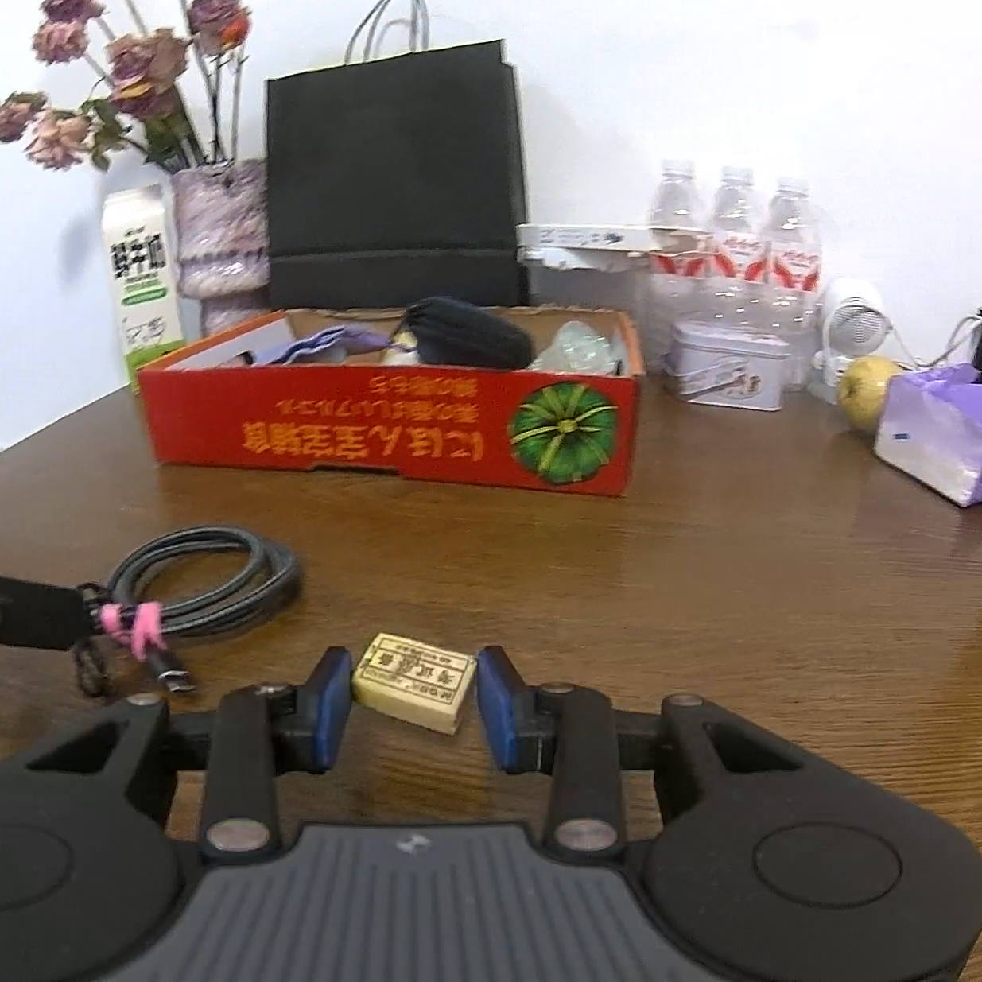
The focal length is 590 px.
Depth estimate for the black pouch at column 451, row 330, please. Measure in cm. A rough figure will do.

About 29 cm.

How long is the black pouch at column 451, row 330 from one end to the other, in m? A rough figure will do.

About 0.07 m.

